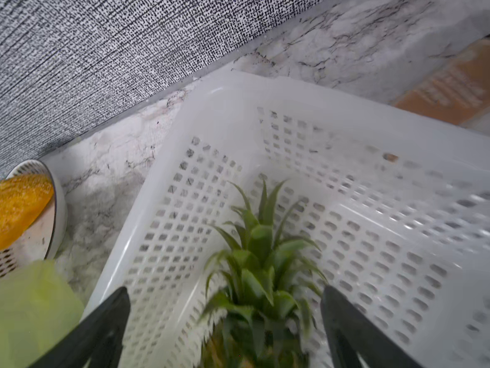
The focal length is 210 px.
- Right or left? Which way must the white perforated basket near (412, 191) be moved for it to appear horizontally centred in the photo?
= left
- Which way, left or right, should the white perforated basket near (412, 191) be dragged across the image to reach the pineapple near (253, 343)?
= left
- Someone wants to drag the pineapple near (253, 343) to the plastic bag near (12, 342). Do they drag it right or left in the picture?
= left
